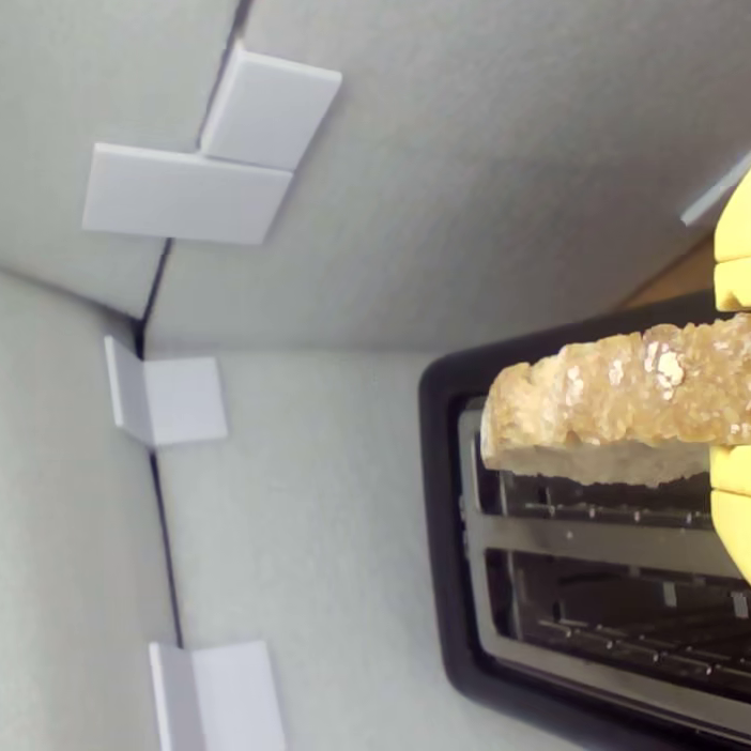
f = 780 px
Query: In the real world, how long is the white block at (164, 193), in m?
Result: 0.120 metres
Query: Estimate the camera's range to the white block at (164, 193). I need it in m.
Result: 0.492 metres
